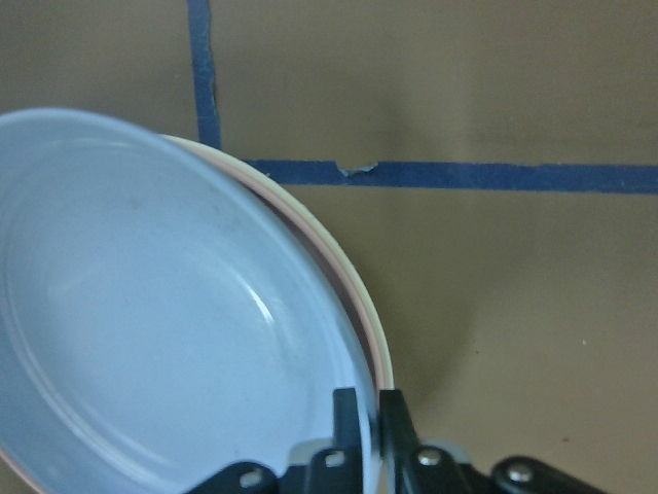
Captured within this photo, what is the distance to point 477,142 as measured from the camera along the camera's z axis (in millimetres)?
173

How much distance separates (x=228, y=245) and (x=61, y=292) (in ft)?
0.287

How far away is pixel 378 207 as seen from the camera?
0.189 meters

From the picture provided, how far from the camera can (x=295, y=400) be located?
0.685 ft

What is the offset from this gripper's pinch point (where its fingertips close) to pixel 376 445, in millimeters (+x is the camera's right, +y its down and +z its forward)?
(4, 13, 9)

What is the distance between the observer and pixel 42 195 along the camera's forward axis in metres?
0.193

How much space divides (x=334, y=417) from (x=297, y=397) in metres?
0.075

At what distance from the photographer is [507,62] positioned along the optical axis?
6.43 inches

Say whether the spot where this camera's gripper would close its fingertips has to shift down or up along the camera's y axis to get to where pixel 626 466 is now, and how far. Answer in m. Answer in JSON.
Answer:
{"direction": "down", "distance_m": 0.032}

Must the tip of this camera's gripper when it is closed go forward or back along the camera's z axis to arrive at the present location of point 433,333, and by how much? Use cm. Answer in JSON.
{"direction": "forward", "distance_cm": 3.8}

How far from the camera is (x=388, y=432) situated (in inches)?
5.22

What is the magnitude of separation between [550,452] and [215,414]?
14.7 cm

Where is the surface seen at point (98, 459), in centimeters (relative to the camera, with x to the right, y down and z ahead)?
(-11.7, 10.7, 23.9)

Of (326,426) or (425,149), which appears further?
(326,426)

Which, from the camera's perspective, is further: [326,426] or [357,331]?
[326,426]

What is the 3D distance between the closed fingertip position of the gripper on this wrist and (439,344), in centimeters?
5.4

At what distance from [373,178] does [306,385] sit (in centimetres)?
9.2

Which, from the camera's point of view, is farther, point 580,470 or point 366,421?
point 580,470

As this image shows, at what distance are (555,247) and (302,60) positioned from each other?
117 millimetres

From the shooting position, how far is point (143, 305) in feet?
0.696

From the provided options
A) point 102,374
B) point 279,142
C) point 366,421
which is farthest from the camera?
point 102,374

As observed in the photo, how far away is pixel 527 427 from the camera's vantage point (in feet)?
0.656

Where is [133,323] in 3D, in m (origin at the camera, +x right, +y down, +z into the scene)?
(-0.090, 0.035, 0.216)

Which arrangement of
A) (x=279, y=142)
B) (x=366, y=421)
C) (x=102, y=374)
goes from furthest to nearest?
(x=102, y=374) > (x=279, y=142) > (x=366, y=421)

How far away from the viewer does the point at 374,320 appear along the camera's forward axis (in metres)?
0.174

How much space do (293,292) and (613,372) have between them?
0.128 m

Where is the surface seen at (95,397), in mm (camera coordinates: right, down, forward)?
(-116, 74, 234)
